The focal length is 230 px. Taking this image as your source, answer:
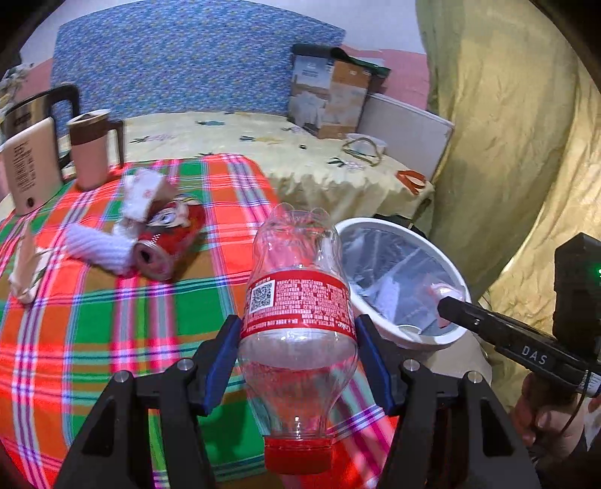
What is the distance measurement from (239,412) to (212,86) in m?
1.528

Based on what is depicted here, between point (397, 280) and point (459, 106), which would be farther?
point (459, 106)

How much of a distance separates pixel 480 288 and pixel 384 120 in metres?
1.059

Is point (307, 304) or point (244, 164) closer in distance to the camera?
point (307, 304)

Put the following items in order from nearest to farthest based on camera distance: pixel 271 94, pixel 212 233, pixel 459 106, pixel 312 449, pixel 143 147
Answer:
pixel 312 449 < pixel 212 233 < pixel 143 147 < pixel 459 106 < pixel 271 94

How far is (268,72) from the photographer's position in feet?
3.629

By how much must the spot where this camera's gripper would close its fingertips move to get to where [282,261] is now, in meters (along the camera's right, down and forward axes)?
(-0.007, -0.034, -0.015)

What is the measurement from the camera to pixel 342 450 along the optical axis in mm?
123

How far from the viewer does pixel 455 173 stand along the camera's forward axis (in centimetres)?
81.9

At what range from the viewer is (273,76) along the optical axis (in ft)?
3.746

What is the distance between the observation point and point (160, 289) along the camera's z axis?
0.619 ft

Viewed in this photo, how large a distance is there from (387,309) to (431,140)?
1025 millimetres

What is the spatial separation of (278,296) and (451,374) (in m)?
1.028

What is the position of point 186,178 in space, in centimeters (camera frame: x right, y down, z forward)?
(-19.0, -13.8, 34.8)

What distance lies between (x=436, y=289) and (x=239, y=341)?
0.165m

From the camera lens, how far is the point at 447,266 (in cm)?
33.5

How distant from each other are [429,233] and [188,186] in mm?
1079

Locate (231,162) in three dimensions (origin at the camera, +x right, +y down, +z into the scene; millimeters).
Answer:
(-136, -202, 439)

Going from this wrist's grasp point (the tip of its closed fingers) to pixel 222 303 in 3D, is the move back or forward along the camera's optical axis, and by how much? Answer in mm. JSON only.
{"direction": "forward", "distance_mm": 67}

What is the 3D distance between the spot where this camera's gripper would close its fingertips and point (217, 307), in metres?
0.095

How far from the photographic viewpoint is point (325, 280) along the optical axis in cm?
10.7

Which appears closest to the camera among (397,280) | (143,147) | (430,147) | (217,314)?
(217,314)

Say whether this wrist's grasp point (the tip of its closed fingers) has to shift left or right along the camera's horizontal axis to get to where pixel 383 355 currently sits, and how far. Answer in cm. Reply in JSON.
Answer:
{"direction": "right", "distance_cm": 3.4}

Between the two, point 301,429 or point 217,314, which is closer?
point 301,429

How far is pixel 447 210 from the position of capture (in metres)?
0.906

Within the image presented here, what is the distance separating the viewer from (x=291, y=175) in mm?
645

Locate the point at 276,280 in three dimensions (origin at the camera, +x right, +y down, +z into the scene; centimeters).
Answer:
(-0.9, 1.0, 10.6)
